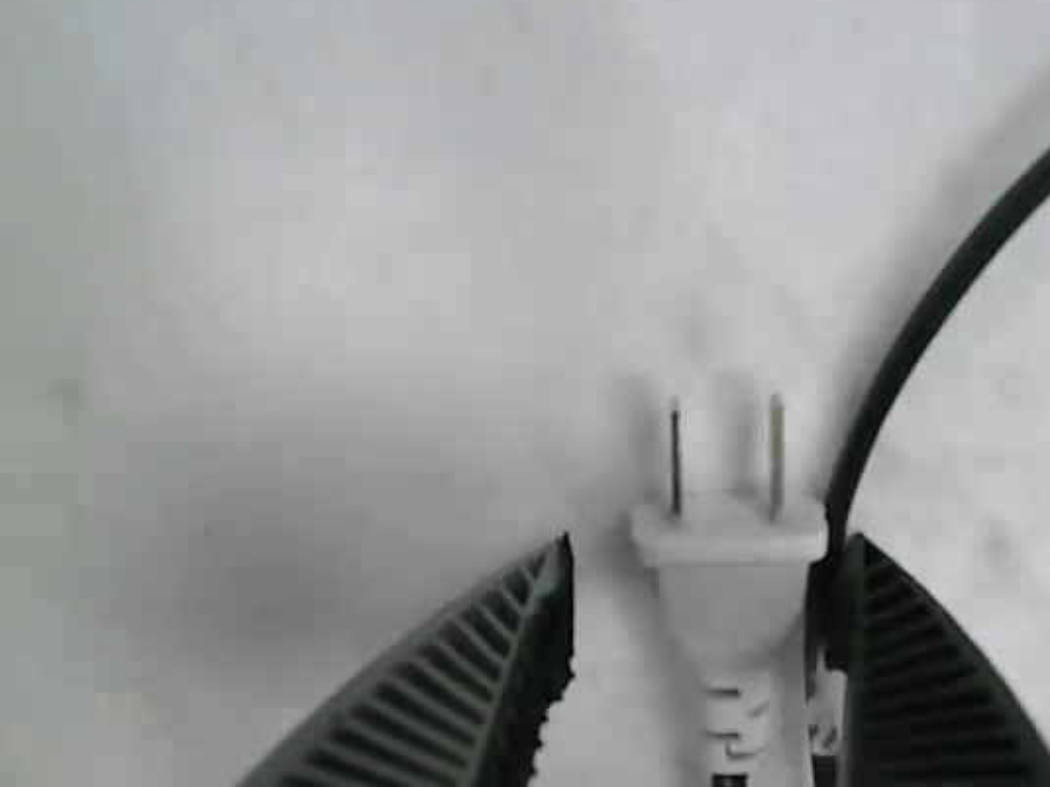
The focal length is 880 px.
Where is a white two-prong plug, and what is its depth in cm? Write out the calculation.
Pixel: (731, 556)
Endpoints: (661, 604), (825, 549)
Apparent size = √((825 − 661)² + (604 − 549)²) = 173 px
True size ≈ 2.3 cm
Depth = focal length × true size / apparent size = 880 × 2.3 / 173 = 11.7 cm
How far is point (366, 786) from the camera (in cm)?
8.4
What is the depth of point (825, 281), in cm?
11.3
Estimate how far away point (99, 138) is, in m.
0.111
